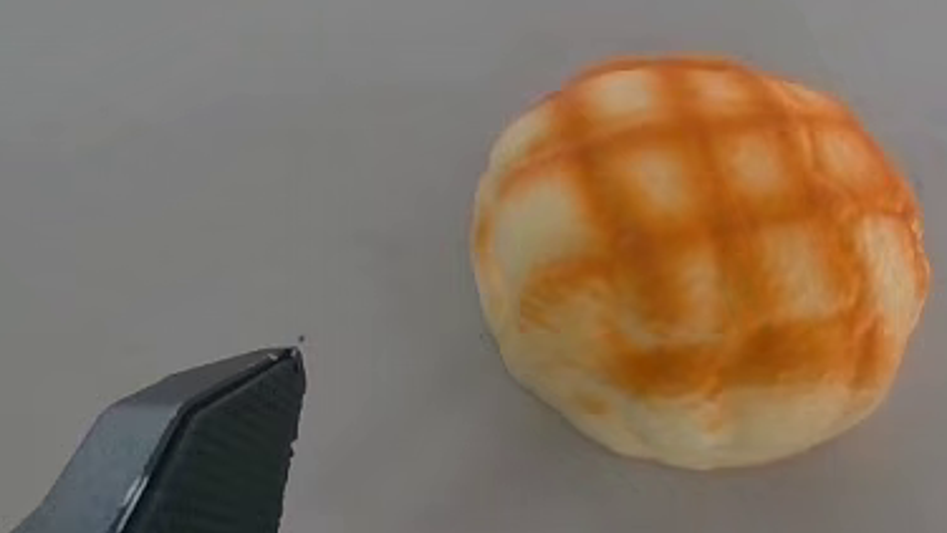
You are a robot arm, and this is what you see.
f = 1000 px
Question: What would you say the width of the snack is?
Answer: 0.087 m

